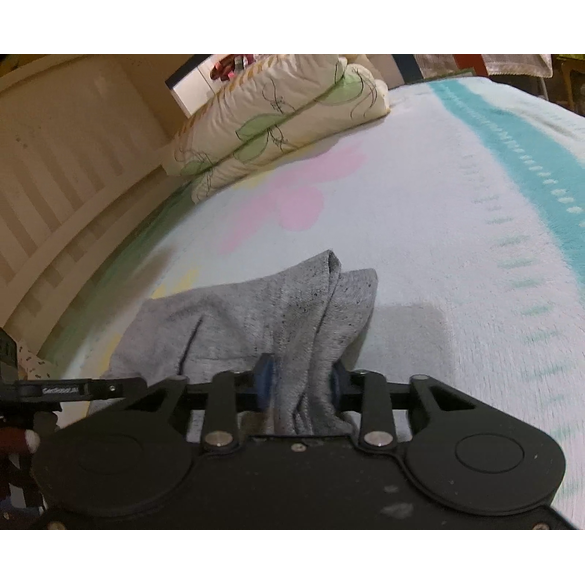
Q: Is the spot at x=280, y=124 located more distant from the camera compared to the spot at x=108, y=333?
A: Yes
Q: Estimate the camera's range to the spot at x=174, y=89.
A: Roughly 90.8 cm from the viewpoint.
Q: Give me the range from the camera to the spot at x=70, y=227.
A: 65.6 cm or so.
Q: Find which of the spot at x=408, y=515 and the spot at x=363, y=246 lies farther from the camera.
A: The spot at x=363, y=246 sits farther back.
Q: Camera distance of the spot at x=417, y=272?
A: Estimated at 17.7 cm.
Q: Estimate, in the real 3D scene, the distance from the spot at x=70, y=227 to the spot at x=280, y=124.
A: Around 76.1 cm.
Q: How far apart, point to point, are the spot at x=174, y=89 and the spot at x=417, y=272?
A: About 141.3 cm.
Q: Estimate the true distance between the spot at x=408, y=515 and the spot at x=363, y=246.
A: Estimated: 21.6 cm.
